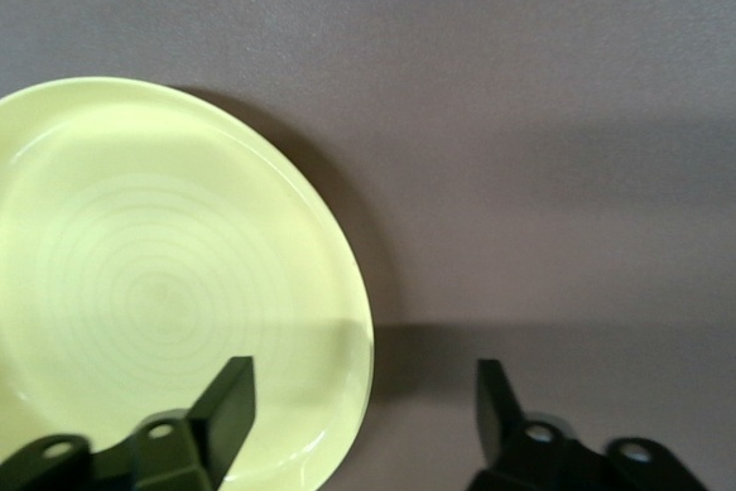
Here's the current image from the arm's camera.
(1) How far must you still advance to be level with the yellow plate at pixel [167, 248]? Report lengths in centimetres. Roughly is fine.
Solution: Close to 3 cm.
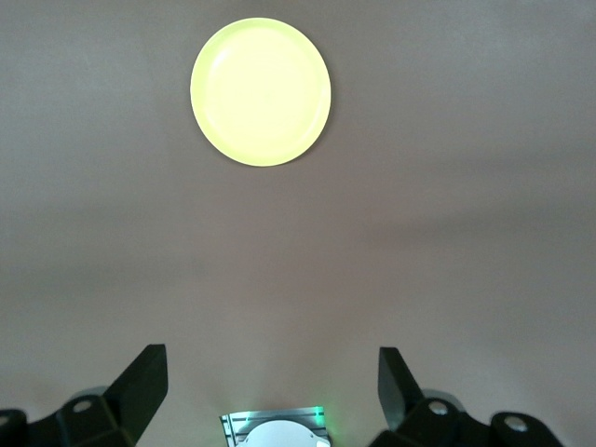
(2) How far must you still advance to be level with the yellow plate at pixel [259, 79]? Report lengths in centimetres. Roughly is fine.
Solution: Close to 34 cm.
